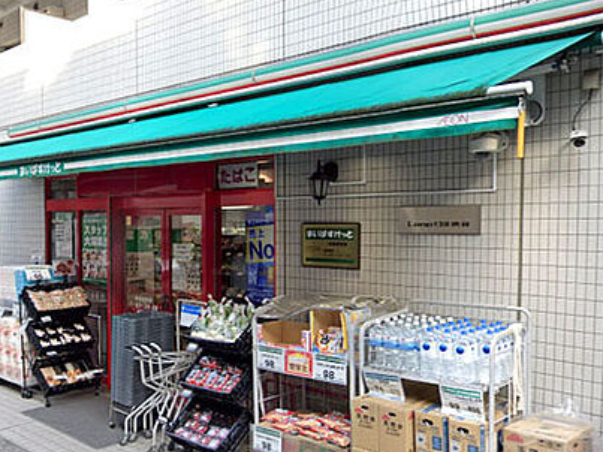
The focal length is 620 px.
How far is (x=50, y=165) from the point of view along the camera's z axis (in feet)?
24.7

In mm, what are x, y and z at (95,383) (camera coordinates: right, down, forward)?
(-2865, 2189, 8500)

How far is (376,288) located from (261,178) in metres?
1.93

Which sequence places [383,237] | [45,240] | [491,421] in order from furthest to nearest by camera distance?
[45,240]
[383,237]
[491,421]

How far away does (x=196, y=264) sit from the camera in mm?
7763

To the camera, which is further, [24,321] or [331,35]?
[24,321]

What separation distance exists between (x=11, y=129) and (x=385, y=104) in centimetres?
847

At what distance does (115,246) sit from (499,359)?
6006 mm

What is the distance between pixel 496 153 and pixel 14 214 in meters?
8.67

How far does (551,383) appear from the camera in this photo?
192 inches

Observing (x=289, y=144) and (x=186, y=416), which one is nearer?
(x=289, y=144)

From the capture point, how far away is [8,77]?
11.2 m

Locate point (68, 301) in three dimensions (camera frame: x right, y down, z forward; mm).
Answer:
(-3227, 1044, 8509)

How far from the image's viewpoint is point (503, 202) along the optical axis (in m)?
5.15

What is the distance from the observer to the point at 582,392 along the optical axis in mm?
4722

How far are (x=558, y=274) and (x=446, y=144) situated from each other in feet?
4.76

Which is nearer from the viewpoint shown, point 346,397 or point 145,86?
point 346,397

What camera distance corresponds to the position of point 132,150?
6.31 metres

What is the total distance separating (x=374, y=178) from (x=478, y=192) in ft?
3.47

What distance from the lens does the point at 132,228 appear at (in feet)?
28.6

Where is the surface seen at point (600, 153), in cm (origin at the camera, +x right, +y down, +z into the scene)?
(219, -53, 468)

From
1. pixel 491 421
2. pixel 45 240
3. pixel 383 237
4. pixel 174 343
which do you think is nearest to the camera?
pixel 491 421

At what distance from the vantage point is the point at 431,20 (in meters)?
5.68
